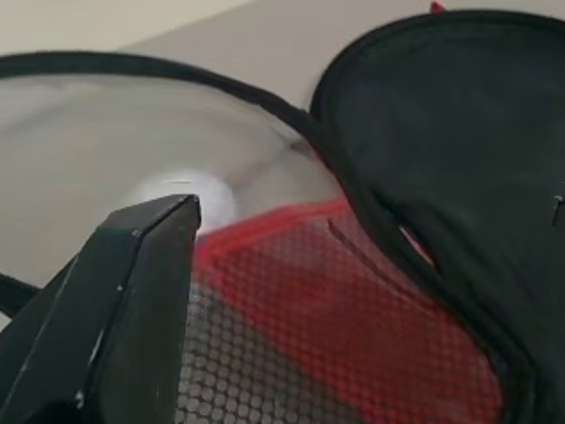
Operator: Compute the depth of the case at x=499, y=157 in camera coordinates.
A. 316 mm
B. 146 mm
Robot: A
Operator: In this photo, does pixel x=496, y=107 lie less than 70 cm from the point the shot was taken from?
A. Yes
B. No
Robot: A
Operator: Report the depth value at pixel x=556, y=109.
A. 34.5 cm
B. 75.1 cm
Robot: A
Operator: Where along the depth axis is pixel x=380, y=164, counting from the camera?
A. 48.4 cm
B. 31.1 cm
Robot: B
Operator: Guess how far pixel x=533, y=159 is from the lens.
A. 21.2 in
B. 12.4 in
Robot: B
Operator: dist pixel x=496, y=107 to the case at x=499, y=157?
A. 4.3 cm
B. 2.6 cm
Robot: A
